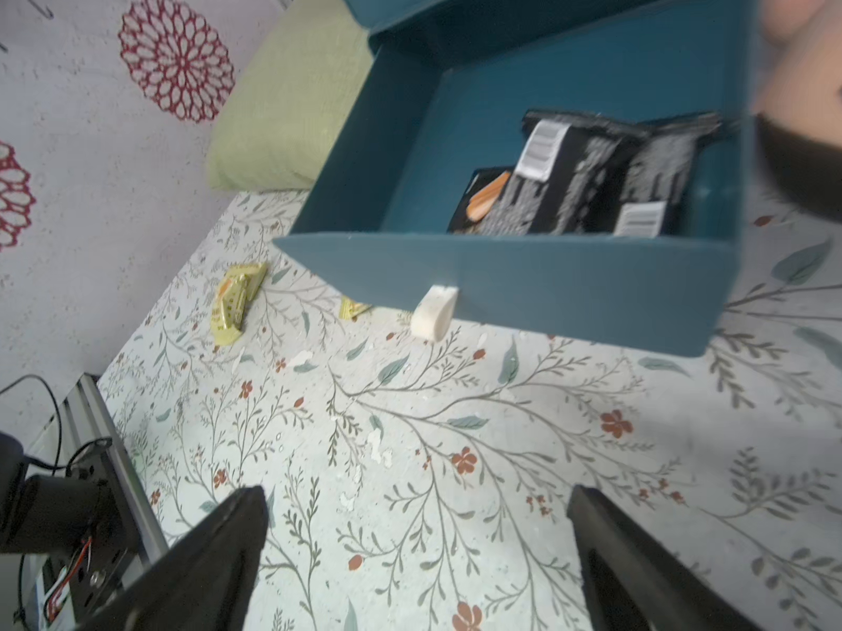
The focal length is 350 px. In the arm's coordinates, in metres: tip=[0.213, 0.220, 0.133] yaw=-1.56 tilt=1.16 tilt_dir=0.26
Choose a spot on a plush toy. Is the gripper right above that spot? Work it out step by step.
Plush toy: pixel (822, 77)
Where the gripper would land: (536, 547)
Error right in the picture ≈ 0.167 m
Error up in the picture ≈ 0.147 m
Picture right, in the arm's axes = (cos(yaw), sin(yaw)) = (cos(-1.56), sin(-1.56)) = (0.011, -1.000)
Picture up, in the arm's axes = (-sin(yaw), cos(yaw)) = (1.000, 0.011)
Move = error right × picture right + error up × picture up = 0.167 × (0.011, -1.000) + 0.147 × (1.000, 0.011) = (0.149, -0.165) m
Target = tip + move = (0.213, 0.220) + (0.149, -0.165) = (0.362, 0.055) m
Distance to move = √(0.149² + (-0.165)²) = 0.222 m
Lined up (within 0.02 m)? 0.222 ≥ 0.02, so no
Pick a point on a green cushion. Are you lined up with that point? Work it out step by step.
Green cushion: pixel (292, 97)
Where the gripper would land: (536, 547)
Error right in the picture ≈ -0.139 m
Error up in the picture ≈ 0.346 m
Picture right, in the arm's axes = (cos(yaw), sin(yaw)) = (cos(-1.56), sin(-1.56)) = (0.011, -1.000)
Picture up, in the arm's axes = (-sin(yaw), cos(yaw)) = (1.000, 0.011)
Move = error right × picture right + error up × picture up = -0.139 × (0.011, -1.000) + 0.346 × (1.000, 0.011) = (0.344, 0.143) m
Target = tip + move = (0.213, 0.220) + (0.344, 0.143) = (0.557, 0.363) m
Distance to move = √(0.344² + 0.143²) = 0.373 m
Lined up (within 0.02 m)? 0.373 ≥ 0.02, so no
